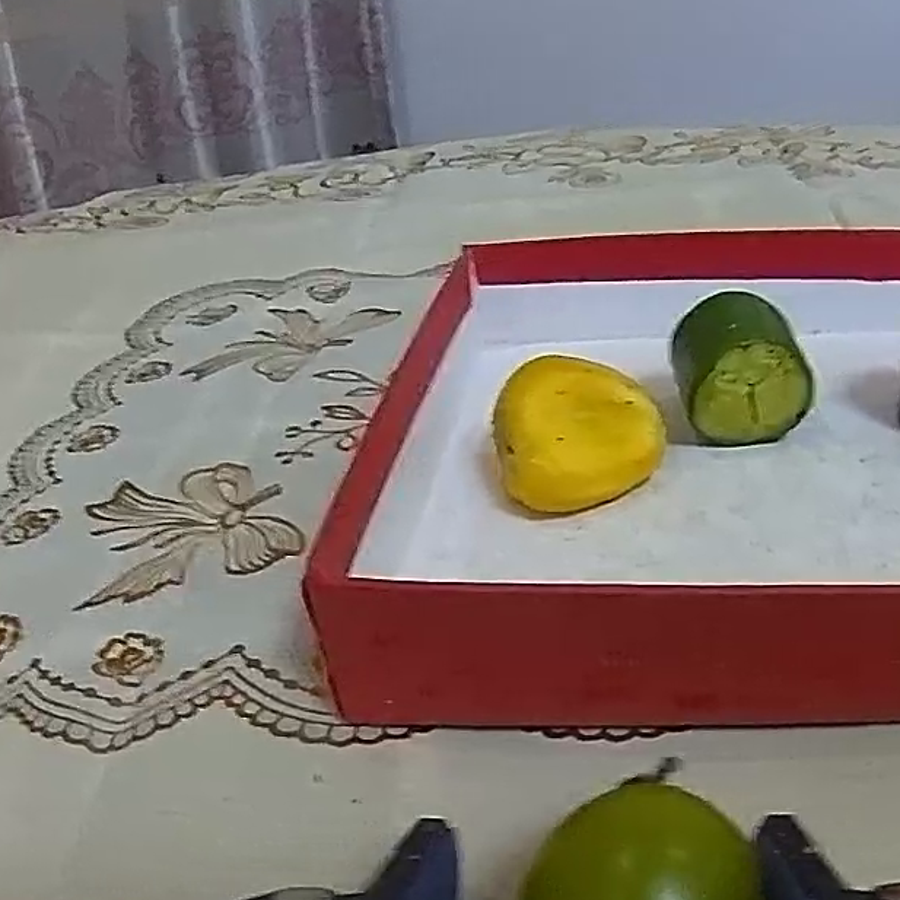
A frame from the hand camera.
Prompt: Is the lumpy yellow fruit seen at (575, 435) narrow enough to fit in a gripper that opens to 2 centimeters?
Response: no

Prompt: Locate the cut green cylinder first; is the lumpy yellow fruit seen at (575, 435) on its left or right side in the image?
Response: left

